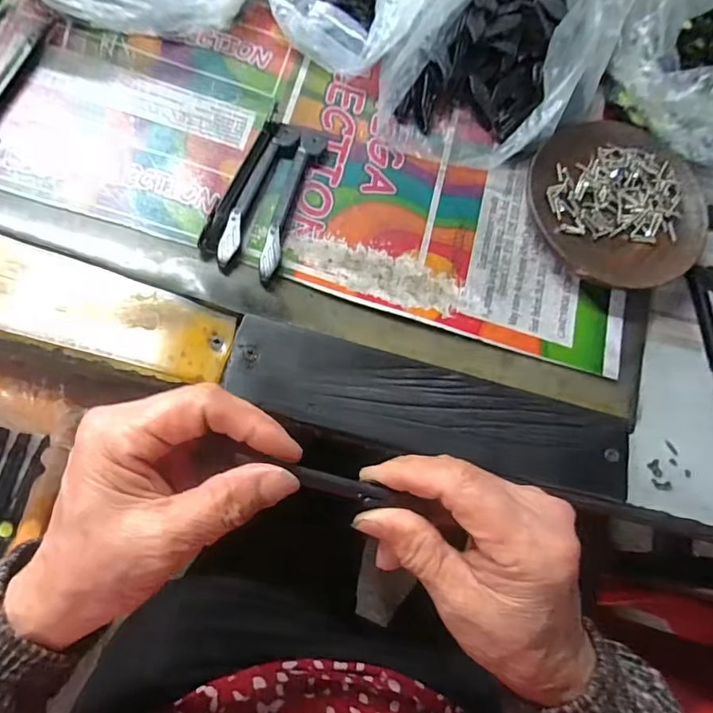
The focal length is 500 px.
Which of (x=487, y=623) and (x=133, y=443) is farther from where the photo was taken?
(x=487, y=623)

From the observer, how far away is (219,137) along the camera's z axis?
31.4 centimetres

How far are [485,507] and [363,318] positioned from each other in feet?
0.456

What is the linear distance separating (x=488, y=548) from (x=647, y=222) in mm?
266

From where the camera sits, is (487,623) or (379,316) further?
(379,316)

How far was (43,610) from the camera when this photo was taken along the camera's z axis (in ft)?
0.551

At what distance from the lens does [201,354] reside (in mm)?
267

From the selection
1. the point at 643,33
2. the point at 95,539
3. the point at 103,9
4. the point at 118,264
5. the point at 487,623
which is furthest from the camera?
the point at 643,33

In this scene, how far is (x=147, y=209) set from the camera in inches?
11.23

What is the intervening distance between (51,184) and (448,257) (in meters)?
0.238

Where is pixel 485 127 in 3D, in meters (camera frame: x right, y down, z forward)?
(0.082, -0.151, 0.366)

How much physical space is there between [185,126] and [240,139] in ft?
0.111

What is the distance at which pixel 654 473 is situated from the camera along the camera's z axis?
317 millimetres

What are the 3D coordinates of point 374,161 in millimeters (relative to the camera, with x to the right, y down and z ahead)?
(9, -122, 337)

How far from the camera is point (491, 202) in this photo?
0.349 meters

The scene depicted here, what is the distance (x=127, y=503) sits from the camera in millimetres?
172

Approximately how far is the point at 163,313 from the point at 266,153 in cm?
11.9

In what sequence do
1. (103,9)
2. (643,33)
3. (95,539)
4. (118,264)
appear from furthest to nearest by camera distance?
(643,33)
(103,9)
(118,264)
(95,539)

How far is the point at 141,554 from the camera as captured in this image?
0.552 feet

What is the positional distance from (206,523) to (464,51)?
340 mm

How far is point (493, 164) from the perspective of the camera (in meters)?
0.355

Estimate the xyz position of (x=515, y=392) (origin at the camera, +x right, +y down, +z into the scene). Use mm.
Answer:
(87, 22, 299)

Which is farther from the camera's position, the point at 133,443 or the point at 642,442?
the point at 642,442
